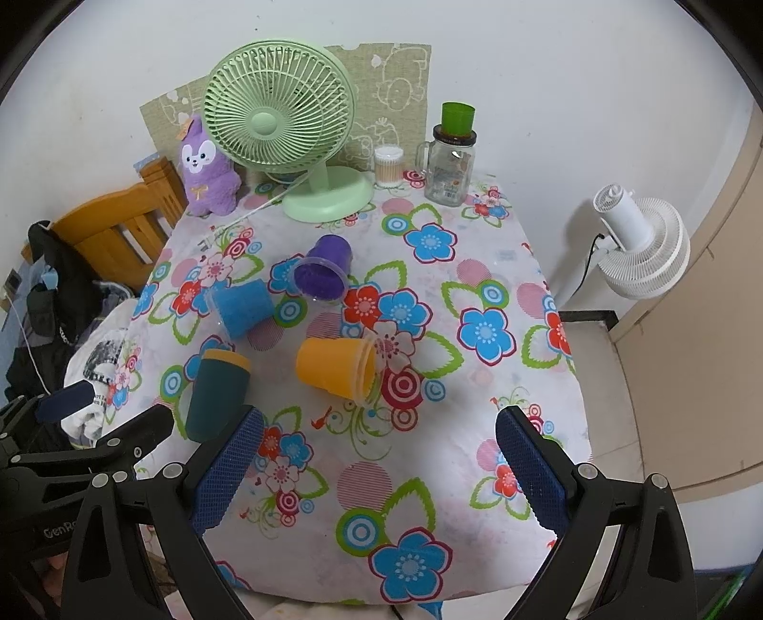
If this photo were flipped left-to-right, would the cotton swab jar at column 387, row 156 be to the left or right of the purple plush toy? left
With y measured downward from the top of the image, whose center has the lower y number, the purple plush toy or the orange cup at column 340, row 366? the purple plush toy
Coming at the cotton swab jar from the same side as the purple plush toy: is that the right or left in the camera image? left
